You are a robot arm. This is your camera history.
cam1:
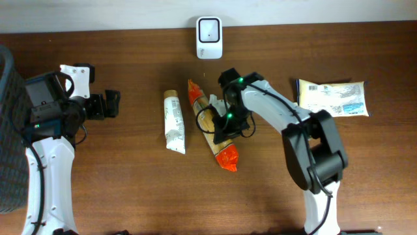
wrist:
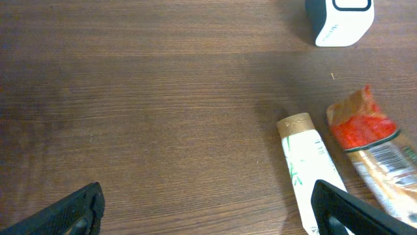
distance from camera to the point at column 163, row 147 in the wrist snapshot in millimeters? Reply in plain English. It's 307 millimeters away.
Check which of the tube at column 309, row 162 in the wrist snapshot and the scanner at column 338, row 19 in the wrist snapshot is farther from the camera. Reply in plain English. The scanner is the more distant one.
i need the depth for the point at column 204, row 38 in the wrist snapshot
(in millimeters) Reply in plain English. Estimated at 385 millimeters.
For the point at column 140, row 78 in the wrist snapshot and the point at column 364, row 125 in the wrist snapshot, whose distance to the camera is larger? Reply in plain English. the point at column 140, row 78 in the wrist snapshot
